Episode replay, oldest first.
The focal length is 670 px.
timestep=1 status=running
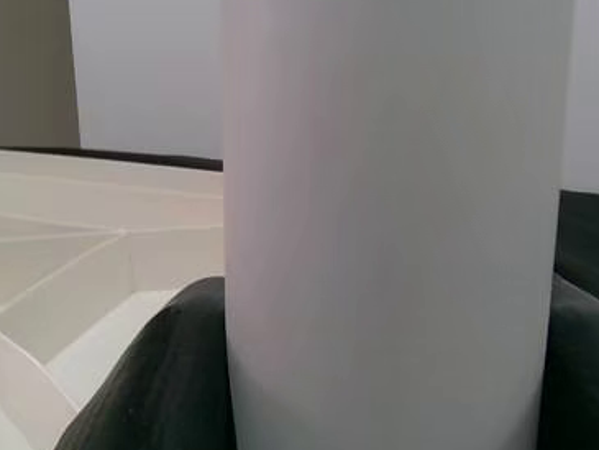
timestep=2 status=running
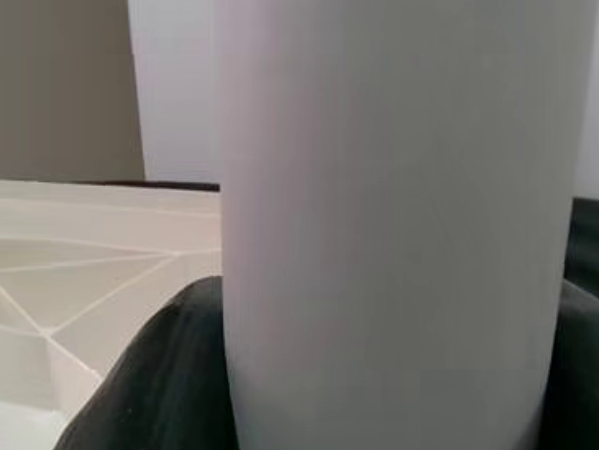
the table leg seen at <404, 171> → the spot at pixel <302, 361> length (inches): 0.8
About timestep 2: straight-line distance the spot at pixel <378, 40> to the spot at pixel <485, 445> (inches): 1.5
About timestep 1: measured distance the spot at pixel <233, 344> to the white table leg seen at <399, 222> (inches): 0.9
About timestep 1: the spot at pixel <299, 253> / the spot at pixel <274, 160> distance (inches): 0.4
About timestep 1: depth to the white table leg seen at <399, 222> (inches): 2.3
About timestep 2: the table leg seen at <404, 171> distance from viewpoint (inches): 2.2
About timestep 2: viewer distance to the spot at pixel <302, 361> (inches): 2.4
